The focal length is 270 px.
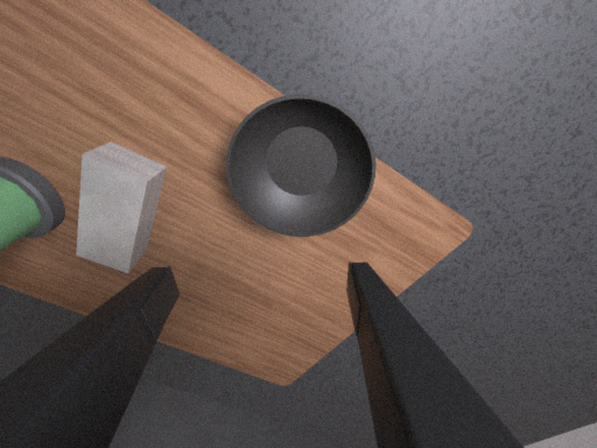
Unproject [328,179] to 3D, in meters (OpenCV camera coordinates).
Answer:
(0.030, -0.045, 0.265)

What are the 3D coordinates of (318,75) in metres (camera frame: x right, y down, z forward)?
(0.017, -0.124, 0.221)

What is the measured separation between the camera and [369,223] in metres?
0.295

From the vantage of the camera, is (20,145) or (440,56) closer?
(440,56)

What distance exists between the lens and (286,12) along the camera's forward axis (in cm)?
20.0

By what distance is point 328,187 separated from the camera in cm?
26.8

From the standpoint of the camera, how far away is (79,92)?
0.772ft

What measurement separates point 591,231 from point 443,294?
0.543 feet

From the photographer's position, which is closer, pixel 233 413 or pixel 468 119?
pixel 468 119

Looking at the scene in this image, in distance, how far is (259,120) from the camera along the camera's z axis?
0.718 feet

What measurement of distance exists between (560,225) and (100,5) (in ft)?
1.554

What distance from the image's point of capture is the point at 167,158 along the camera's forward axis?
0.867 ft

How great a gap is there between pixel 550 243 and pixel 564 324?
0.538 feet

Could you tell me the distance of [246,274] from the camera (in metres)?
0.344

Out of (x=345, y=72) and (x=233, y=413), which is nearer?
(x=345, y=72)

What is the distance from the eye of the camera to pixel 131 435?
0.535 metres

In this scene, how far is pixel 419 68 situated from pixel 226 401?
62.7 centimetres
